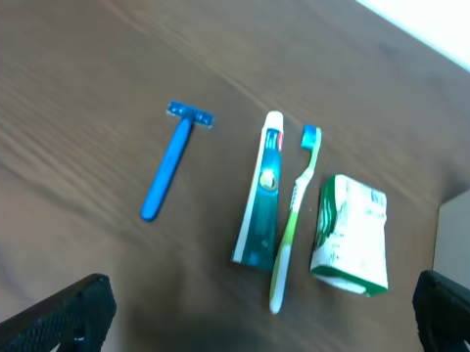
If you covered the left half of this photo with your hand, would most of the green-white packet near column 348, row 263 still be visible?
=> yes
If the wrist camera were remounted upside down, on which side of the green-white packet near column 348, row 263 would the gripper show up in its photos, right or left?
=> right
